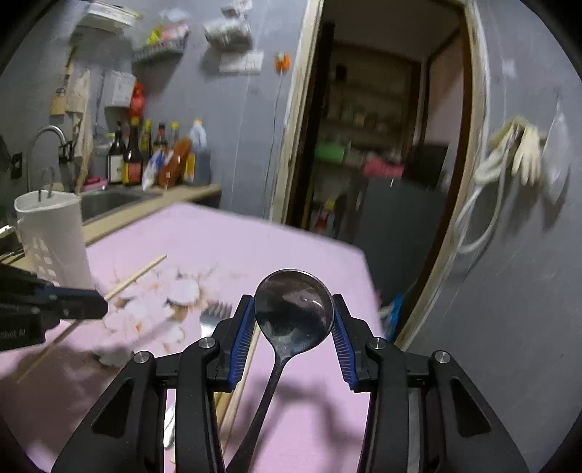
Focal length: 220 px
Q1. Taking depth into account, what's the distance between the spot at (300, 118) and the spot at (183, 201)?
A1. Looks like 48.2 centimeters.

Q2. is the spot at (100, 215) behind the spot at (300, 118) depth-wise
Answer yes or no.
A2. no

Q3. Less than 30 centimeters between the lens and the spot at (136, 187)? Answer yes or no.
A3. no

